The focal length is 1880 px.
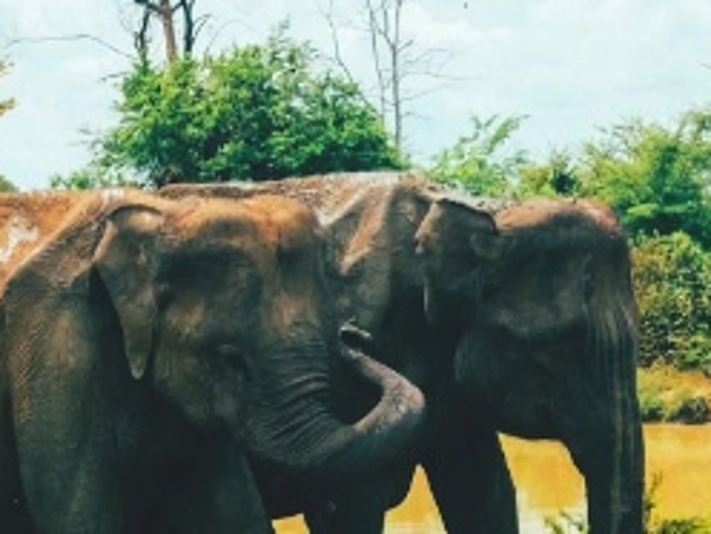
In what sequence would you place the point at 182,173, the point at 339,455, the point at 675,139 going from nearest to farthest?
the point at 339,455 < the point at 182,173 < the point at 675,139

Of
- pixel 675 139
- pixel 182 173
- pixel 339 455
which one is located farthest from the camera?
pixel 675 139

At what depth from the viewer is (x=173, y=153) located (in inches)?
1070

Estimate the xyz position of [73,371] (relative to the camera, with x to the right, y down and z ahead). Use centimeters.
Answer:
(-127, 47, 856)

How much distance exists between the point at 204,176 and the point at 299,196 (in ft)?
56.8

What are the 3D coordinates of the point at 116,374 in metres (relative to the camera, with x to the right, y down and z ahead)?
(-1.09, 0.49, 8.64)

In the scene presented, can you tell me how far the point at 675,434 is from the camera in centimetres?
2529

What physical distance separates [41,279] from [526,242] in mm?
2349

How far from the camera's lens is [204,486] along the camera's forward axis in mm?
8691

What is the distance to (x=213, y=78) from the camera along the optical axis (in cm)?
2719

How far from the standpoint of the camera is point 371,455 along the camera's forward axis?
8265mm

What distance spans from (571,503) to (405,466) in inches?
384

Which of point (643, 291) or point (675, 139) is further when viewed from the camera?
point (675, 139)

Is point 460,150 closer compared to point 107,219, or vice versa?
point 107,219

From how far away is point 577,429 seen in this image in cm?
911

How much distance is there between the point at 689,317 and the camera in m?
29.2

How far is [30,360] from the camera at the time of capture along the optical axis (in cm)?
864

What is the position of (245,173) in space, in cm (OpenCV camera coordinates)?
(-155, -131, 2668)

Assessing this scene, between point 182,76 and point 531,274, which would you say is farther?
point 182,76

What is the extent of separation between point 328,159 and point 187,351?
59.5 ft

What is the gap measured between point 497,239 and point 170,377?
183 centimetres

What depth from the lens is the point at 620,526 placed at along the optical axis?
8.98m

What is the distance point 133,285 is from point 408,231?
1.55 m
